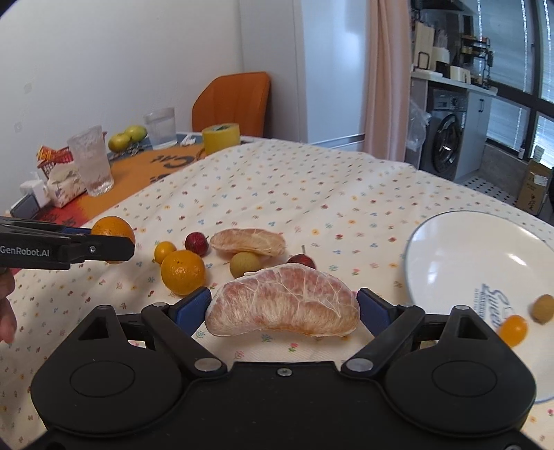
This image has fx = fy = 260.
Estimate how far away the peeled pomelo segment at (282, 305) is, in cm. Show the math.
Physical span ≈ 3.6 cm
Edges: (282, 264), (282, 330)
Span in pixels = 330 − 264 = 66 px
Depth = focal length × physical span ÷ span in pixels = 260 × 3.6 ÷ 66 = 14.2 cm
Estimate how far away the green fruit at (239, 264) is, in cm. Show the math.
Physical span ≈ 2.6 cm
Edges: (229, 268), (258, 258)
Span in pixels = √((258 − 229)² + (268 − 258)²) = 31 px
Depth = focal length × physical span ÷ span in pixels = 260 × 2.6 ÷ 31 = 21.8 cm
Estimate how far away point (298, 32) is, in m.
0.735
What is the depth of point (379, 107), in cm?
101.5
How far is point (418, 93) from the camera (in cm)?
118.4
